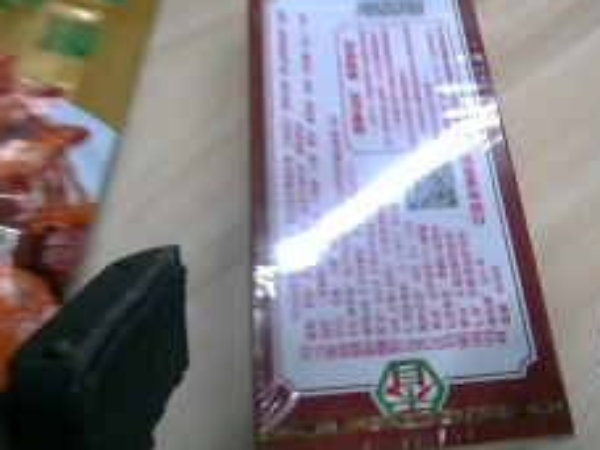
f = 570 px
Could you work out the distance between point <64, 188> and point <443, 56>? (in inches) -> About 4.0 inches apart.
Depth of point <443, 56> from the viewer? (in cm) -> 13.8 centimetres.
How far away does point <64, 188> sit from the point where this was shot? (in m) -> Maybe 0.155 metres.
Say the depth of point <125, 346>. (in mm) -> Somewhere near 73 millimetres.
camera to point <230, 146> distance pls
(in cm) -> 16.2 centimetres or so.
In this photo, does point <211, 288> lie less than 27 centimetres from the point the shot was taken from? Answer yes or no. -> Yes.
